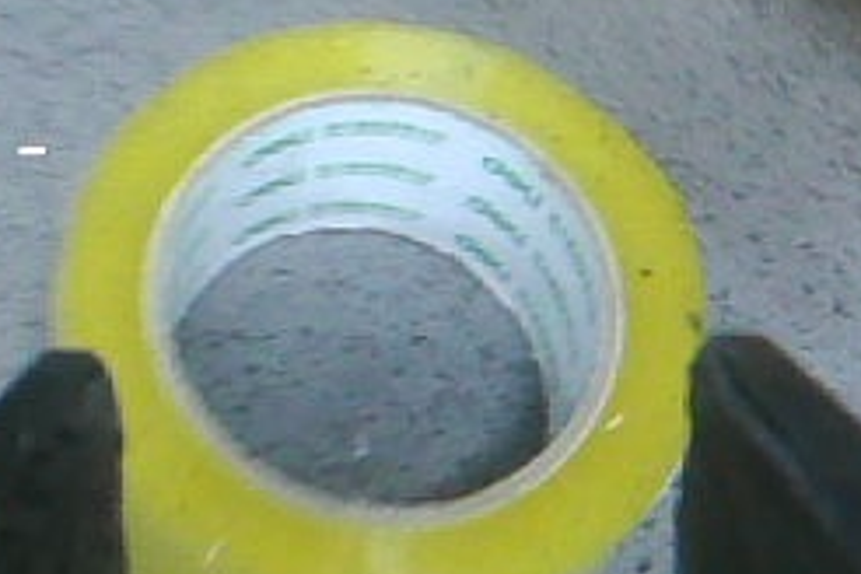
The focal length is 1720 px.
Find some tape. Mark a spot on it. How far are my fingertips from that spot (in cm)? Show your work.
Where the fingertips would meet: at (395, 546), depth ≈ 11.6 cm
Tape: at (418, 134), depth ≈ 32.1 cm
Ahead = object depth - fingertip depth = 32.1 - 11.6 = 20.5 cm
Right of the fingertips ≈ 0.4 cm
Down from the fingertips ≈ -1.8 cm
Straight-line distance = sqrt(ahead^2 + right^2 + down^2) = sqrt(20.5^2 + 0.4^2 + (-1.8)^2) = 20.6 cm
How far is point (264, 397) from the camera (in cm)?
32.9
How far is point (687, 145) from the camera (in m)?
0.37
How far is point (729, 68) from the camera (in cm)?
38.7
